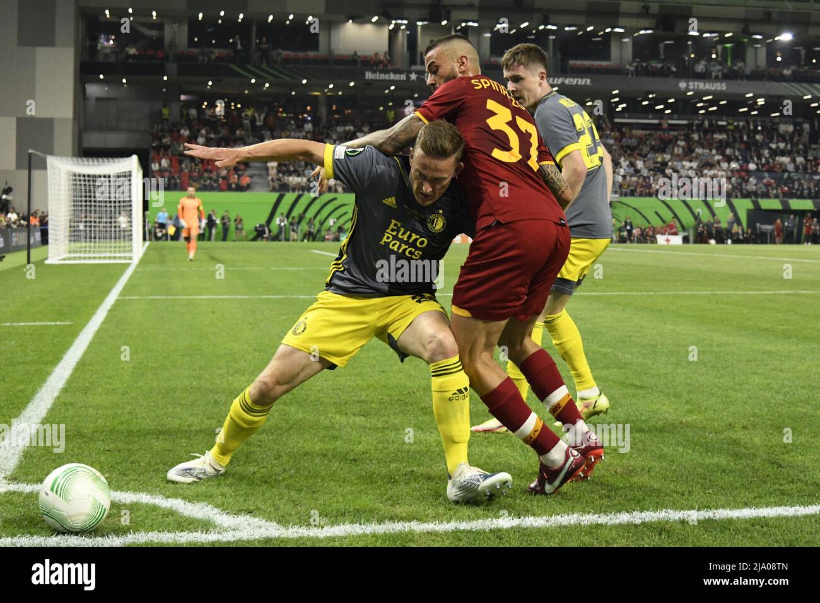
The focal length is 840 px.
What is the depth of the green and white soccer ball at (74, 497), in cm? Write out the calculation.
Edge pixels: (38, 497), (111, 497)
Real size: about 30.0 cm
Apparent size = 111 - 38 = 73 px
Distance from the camera = focal length * real size / apparent size = 840 * 30.0 / 73 = 345.2 cm
